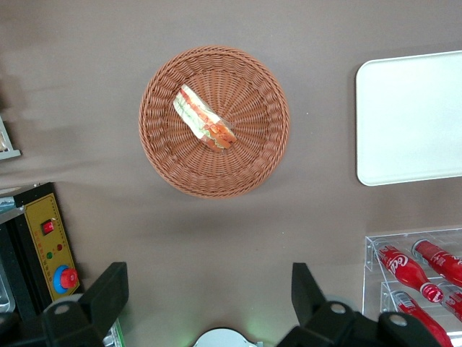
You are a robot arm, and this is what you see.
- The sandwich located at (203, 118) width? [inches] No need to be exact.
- Somewhere near 2 in.
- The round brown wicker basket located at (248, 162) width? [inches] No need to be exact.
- Somewhere near 11 in.
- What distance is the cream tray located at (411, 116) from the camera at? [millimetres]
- About 593 mm from the camera.
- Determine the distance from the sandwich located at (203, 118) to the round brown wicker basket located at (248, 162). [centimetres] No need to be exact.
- About 16 cm apart.
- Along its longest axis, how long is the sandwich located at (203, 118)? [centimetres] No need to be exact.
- I make the sandwich located at (203, 118) about 15 cm.
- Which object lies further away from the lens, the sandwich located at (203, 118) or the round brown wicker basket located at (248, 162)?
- The round brown wicker basket is more distant.
